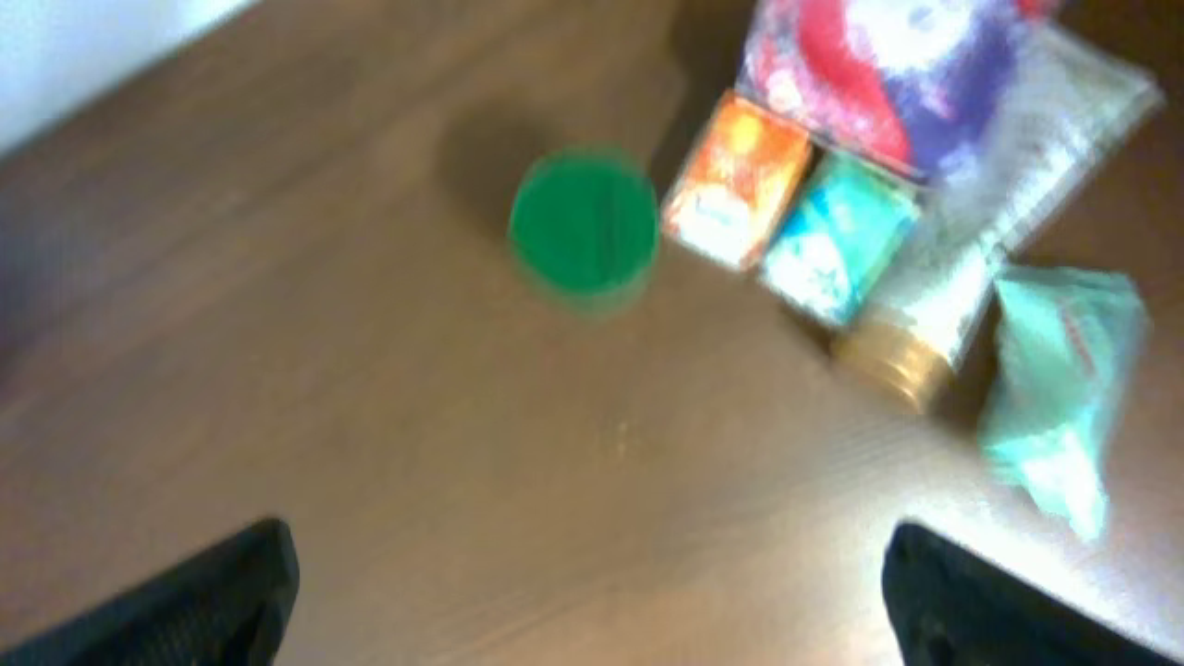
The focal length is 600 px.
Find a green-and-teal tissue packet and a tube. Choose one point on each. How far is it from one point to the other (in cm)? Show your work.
Green-and-teal tissue packet: at (1075, 315), depth ≈ 29.6 cm
Tube: at (1079, 100), depth ≈ 29.6 cm
Difference across the image ≈ 10.7 cm
Depth difference = 29.6 − 29.6 = 0.0 cm
Total distance = √(difference across the image² + depth difference²) = √(10.7² + 0.0²) = 10.7 cm
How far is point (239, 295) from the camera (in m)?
0.37
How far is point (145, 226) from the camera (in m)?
0.38
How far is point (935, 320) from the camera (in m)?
0.29
